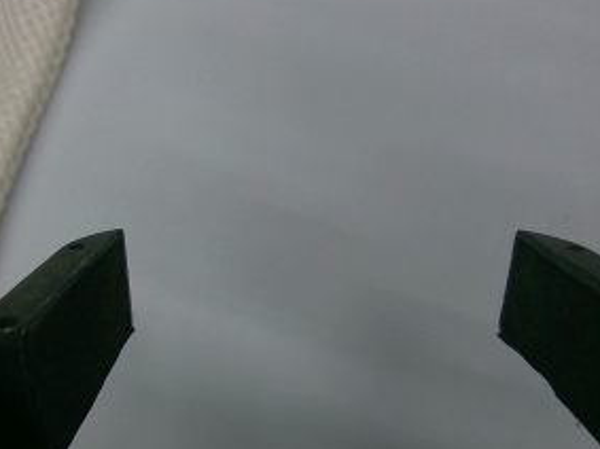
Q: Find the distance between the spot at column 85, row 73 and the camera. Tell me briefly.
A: Somewhere near 150 millimetres.
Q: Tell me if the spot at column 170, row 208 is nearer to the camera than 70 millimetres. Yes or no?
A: no
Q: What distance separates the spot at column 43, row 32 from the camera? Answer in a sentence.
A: Its depth is about 147 millimetres.
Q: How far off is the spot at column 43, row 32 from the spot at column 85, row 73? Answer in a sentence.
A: The distance is about 18 millimetres.
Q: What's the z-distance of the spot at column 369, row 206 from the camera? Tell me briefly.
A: 146 millimetres from the camera.
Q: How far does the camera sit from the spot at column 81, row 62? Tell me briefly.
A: 151 millimetres from the camera.
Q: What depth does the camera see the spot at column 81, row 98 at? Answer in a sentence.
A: The depth is 148 millimetres.
